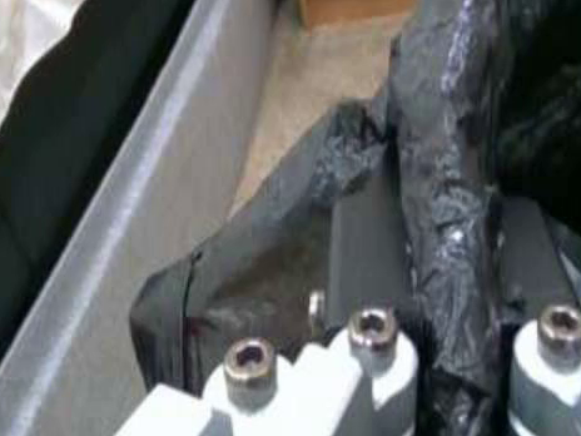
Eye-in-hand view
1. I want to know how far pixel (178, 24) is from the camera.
The camera is separated from pixel (178, 24) by 87.0 centimeters.
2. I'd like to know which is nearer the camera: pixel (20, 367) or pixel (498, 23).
Looking at pixel (20, 367) and pixel (498, 23), what sits nearer the lens is pixel (498, 23).
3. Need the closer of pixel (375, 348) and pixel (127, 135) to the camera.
Looking at pixel (375, 348) and pixel (127, 135), what sits nearer the lens is pixel (375, 348).
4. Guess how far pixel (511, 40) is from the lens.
The camera sees pixel (511, 40) at a depth of 13.3 centimeters.
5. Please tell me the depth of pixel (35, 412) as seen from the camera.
From the lens, pixel (35, 412) is about 50.9 centimeters away.
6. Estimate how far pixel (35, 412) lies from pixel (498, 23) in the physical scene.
The distance from pixel (498, 23) to pixel (35, 412) is 47.4 centimeters.
